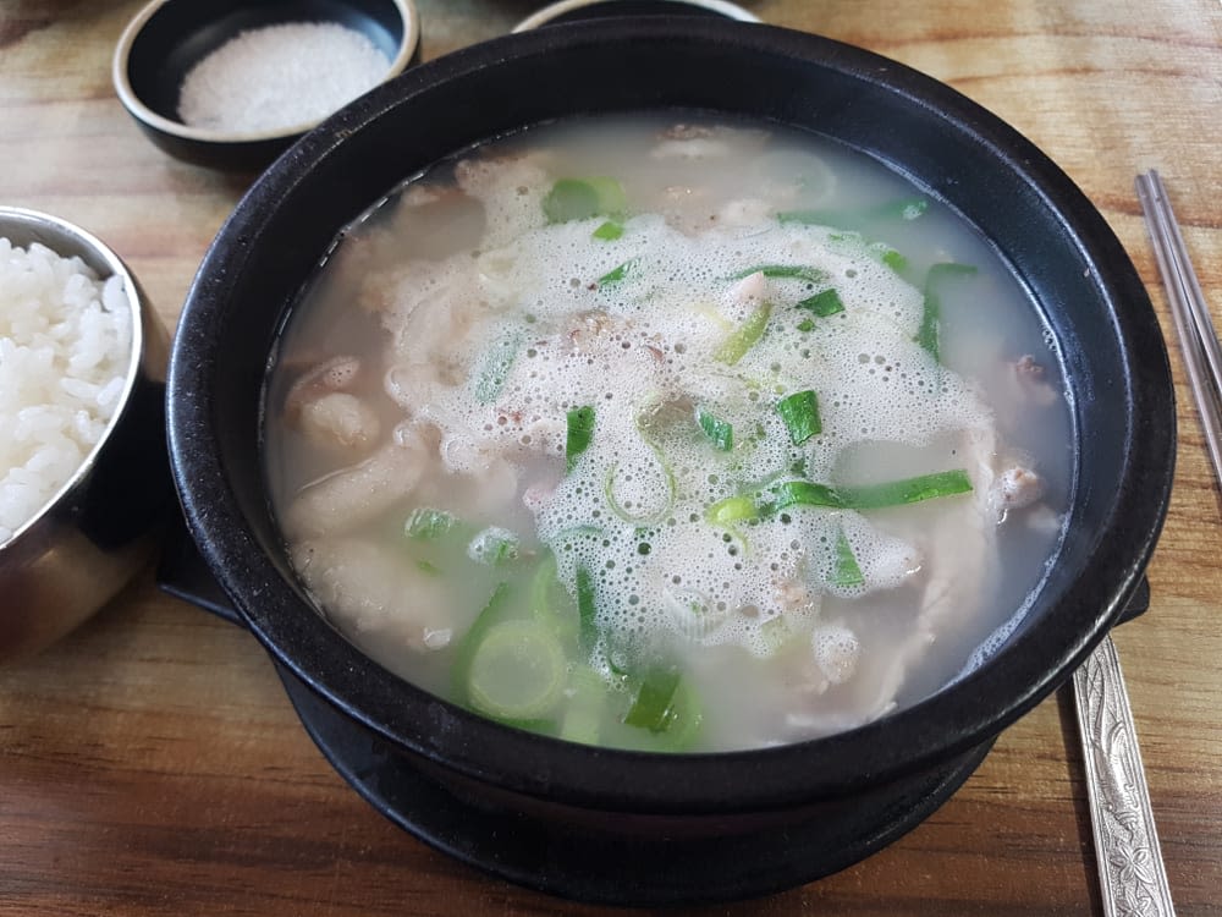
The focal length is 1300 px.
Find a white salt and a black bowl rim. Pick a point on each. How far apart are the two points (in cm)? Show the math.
White salt: at (279, 78), depth: about 35.7 cm
Black bowl rim: at (682, 772), depth: about 19.3 cm
Gap across the image: about 18.2 cm
Depth gap = 35.7 - 19.3 = 16.4 cm
Total distance = sqrt(gap across the image^2 + depth gap^2) = sqrt(18.2^2 + 16.4^2) = 24.5 cm
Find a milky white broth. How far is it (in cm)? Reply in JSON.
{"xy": [669, 434], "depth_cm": 25.9}
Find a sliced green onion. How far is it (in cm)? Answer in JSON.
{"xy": [836, 495], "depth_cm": 25.2}
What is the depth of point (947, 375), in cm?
26.8
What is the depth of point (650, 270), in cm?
28.5
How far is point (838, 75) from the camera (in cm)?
27.5
